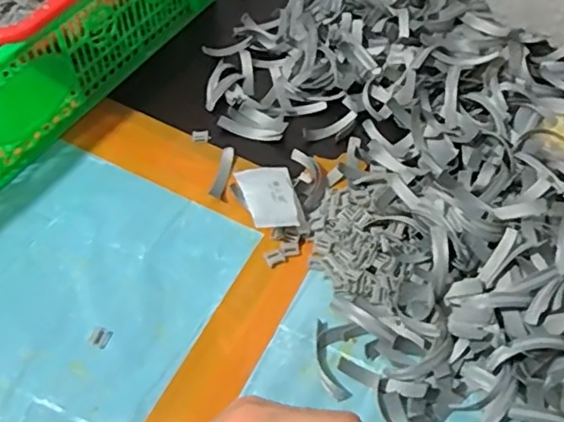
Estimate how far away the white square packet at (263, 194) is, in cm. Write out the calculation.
Edges: (234, 173), (299, 225)
True size: about 6.1 cm
Size in pixels = sqrt((299 - 234)^2 + (225 - 173)^2) = 83 px
Focal length: about 600 px
Distance = focal length * true size / size in pixels = 600 * 6.1 / 83 = 44.1 cm
